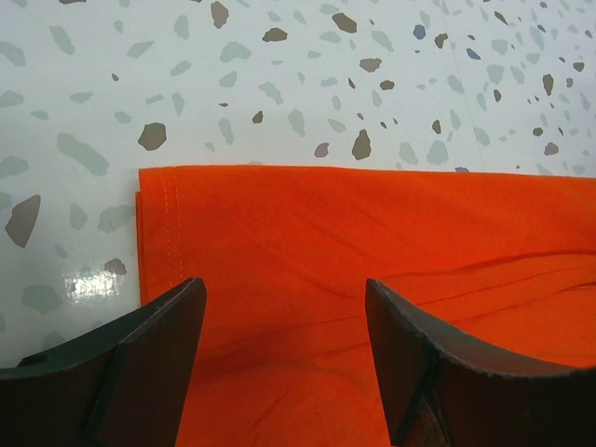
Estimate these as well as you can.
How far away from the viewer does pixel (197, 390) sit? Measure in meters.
0.191 meters
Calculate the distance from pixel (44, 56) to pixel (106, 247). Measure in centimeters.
11.5 centimeters
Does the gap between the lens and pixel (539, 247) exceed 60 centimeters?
Nope
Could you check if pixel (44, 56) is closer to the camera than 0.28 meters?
Yep
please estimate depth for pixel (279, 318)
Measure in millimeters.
214 millimeters
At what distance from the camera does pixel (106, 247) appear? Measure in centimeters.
19.4 centimeters
